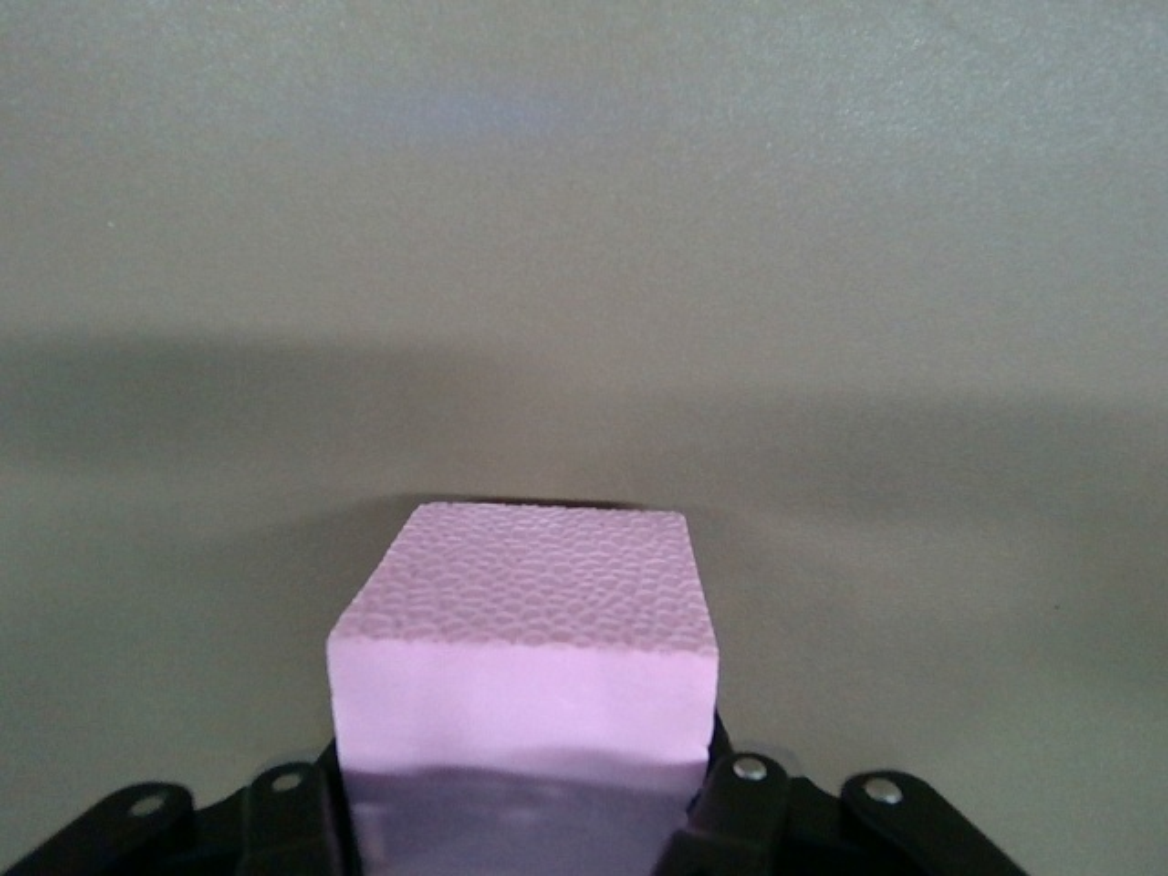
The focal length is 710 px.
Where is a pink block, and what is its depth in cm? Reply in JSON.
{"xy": [524, 648], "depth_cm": 10.2}
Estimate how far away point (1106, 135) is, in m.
0.16
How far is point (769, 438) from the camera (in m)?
0.18
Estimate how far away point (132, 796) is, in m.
0.10
